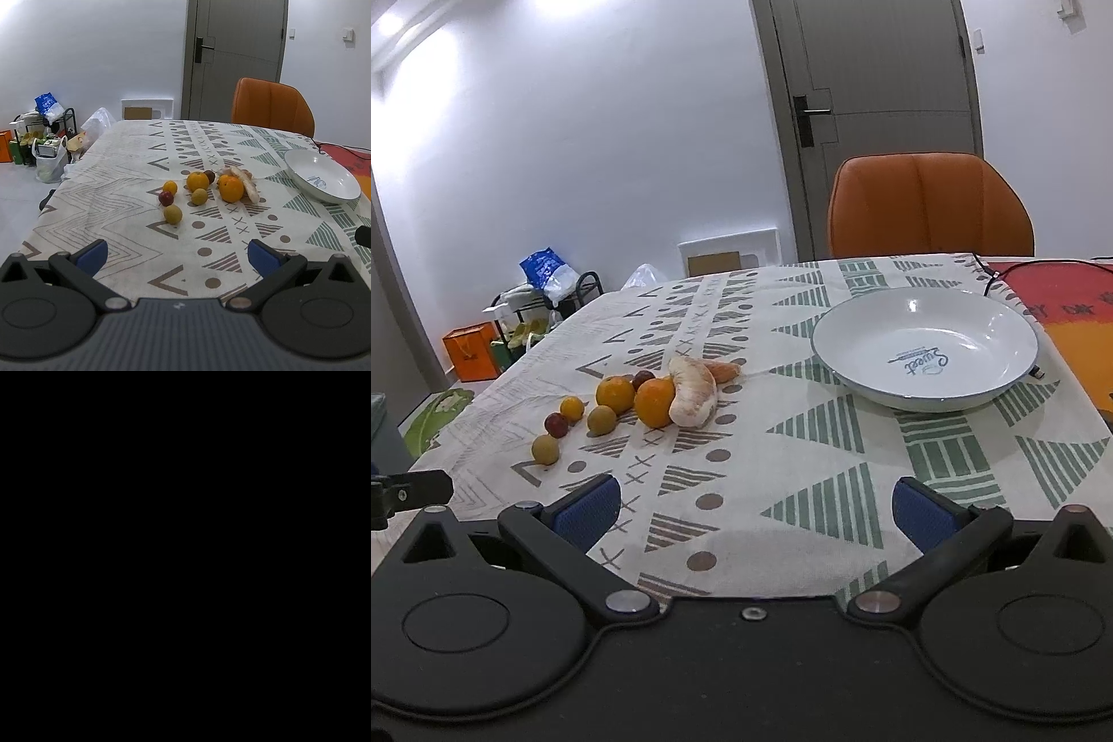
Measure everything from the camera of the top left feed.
the depth at the desk near (124, 200)?
=> 33.0 centimetres
Report the point-to-point distance between the desk near (124, 200) and the dark brown round fruit near (210, 176).
=> 15.6 centimetres
Which of the spot at (288, 206) or the spot at (79, 91) is the shorter distance from the camera?
=> the spot at (288, 206)
Which is at less depth: the small dark red round fruit near (165, 198) or the dark brown round fruit near (210, 176)?
=> the small dark red round fruit
At what distance from the camera does the spot at (76, 209) appear?
=> 30.1 centimetres
Can you measure the spot at (76, 209) to the small dark red round fruit near (165, 198)?
=> 14.4 centimetres
How far off is the spot at (139, 112) from whoever took this picture?
=> 174.9 centimetres
